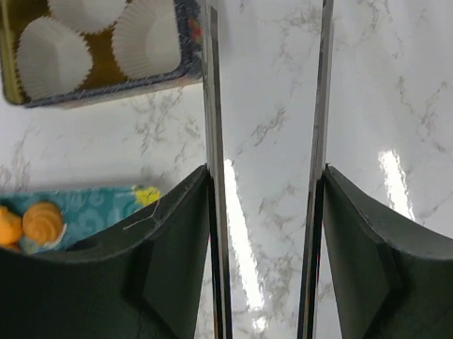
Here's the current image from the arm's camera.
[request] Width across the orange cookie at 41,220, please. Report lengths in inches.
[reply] 1.6
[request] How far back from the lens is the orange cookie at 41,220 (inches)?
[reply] 13.5
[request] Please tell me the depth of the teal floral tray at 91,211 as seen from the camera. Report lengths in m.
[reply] 0.345
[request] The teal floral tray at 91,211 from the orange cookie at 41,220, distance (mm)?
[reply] 48
